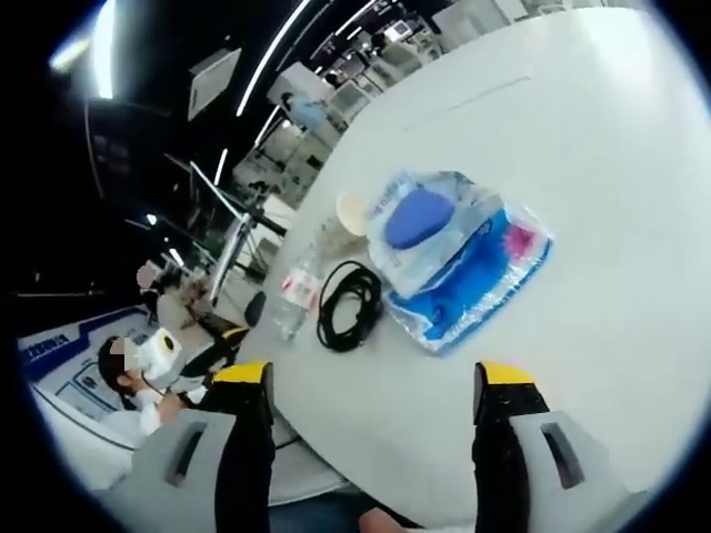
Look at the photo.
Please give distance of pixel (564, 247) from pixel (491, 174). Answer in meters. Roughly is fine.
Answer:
0.12
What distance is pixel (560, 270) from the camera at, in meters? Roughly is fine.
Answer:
0.13
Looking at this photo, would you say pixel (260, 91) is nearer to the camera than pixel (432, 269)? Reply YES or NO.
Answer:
NO
